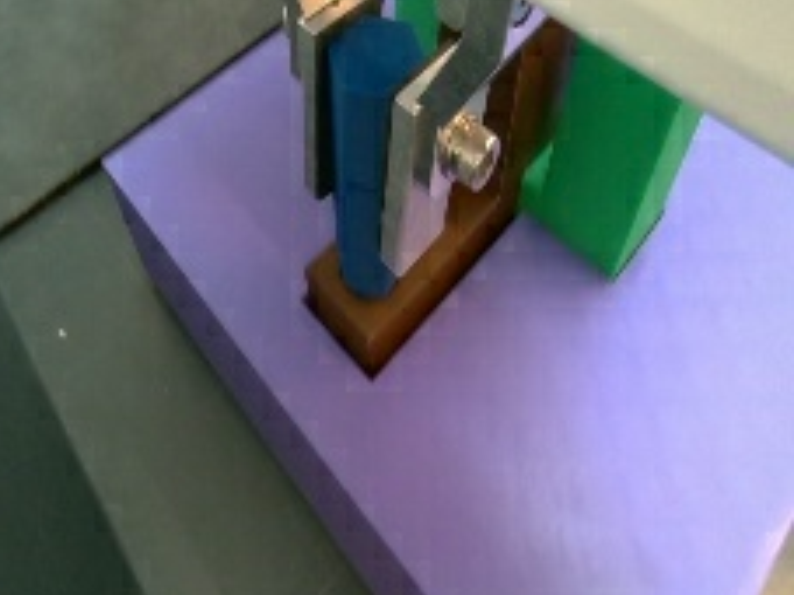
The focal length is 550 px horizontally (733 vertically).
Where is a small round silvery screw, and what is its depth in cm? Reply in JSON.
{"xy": [470, 152], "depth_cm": 11.2}
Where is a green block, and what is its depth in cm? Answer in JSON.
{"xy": [603, 183], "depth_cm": 16.1}
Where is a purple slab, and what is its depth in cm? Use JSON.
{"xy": [571, 491], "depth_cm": 14.5}
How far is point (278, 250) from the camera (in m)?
0.192
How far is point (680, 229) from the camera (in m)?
0.183
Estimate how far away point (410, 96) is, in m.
0.115
